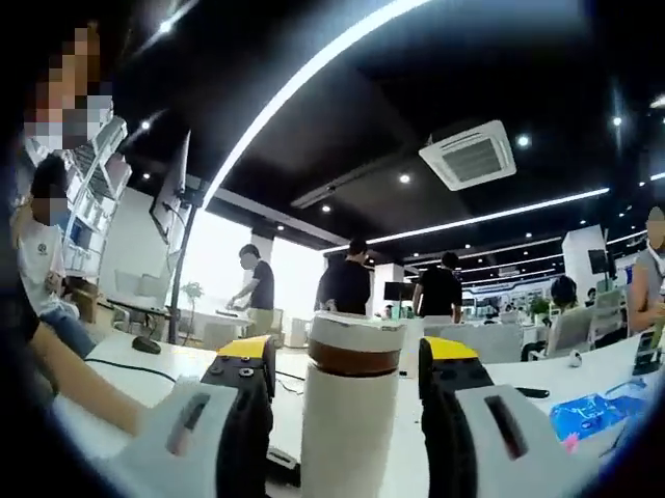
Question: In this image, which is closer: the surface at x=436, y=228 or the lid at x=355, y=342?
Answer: The lid at x=355, y=342

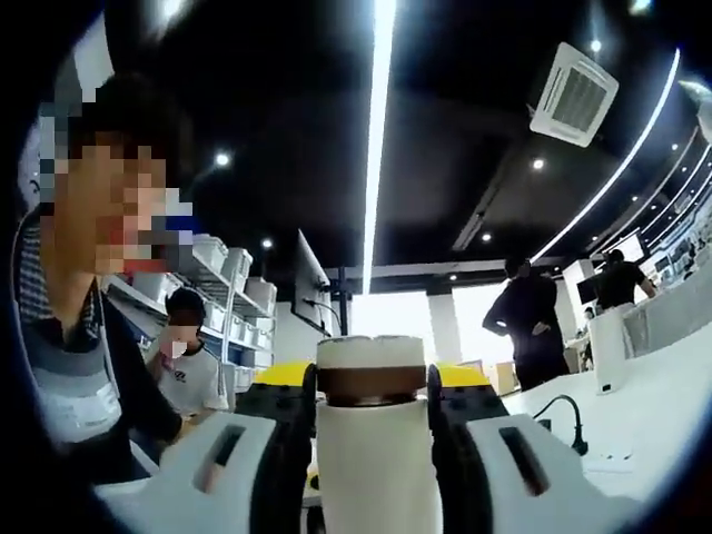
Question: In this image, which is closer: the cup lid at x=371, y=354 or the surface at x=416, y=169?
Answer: The cup lid at x=371, y=354

